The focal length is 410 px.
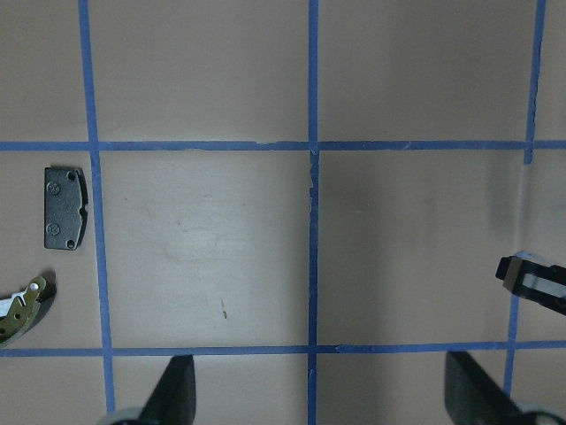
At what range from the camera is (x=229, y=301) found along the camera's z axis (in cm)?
47.7

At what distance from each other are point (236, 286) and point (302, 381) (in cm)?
14.2

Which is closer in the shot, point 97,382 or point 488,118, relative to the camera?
point 488,118

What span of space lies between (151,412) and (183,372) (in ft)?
0.072

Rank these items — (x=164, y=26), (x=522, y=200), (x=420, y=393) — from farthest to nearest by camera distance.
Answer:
(x=420, y=393) → (x=522, y=200) → (x=164, y=26)

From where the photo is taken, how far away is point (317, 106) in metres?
0.447

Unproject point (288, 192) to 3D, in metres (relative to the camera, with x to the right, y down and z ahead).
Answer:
(0.004, -0.024, 0.460)

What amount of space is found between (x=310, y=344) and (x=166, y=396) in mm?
390

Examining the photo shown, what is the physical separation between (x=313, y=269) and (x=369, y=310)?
8.3 cm

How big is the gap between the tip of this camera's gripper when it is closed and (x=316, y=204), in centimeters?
31.1

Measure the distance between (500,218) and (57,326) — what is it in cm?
52.6

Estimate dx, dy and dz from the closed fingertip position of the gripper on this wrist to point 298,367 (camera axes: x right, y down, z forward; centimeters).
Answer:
(0.3, 12.5, 33.1)

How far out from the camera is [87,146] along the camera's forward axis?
0.447m

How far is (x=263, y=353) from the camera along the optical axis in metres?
0.488

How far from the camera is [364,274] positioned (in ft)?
1.562

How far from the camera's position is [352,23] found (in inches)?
17.13

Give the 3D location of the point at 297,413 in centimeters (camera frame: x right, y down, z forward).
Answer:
(1.5, 24.2, 50.0)

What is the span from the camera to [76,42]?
43.1cm

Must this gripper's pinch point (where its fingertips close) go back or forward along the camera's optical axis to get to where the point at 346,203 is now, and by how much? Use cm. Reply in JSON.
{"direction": "forward", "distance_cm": 30.3}

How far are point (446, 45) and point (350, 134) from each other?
0.138m

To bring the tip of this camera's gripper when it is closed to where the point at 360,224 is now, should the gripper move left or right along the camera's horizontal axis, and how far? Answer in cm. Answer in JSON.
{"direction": "right", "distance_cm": 7.3}

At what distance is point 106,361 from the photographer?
484 mm

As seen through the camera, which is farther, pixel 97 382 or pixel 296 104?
pixel 97 382

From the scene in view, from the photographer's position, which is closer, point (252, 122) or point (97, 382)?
point (252, 122)

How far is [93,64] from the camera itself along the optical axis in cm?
43.5

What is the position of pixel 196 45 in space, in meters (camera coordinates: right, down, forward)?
(-0.094, -0.179, 0.435)

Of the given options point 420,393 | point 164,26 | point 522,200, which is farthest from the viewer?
point 420,393
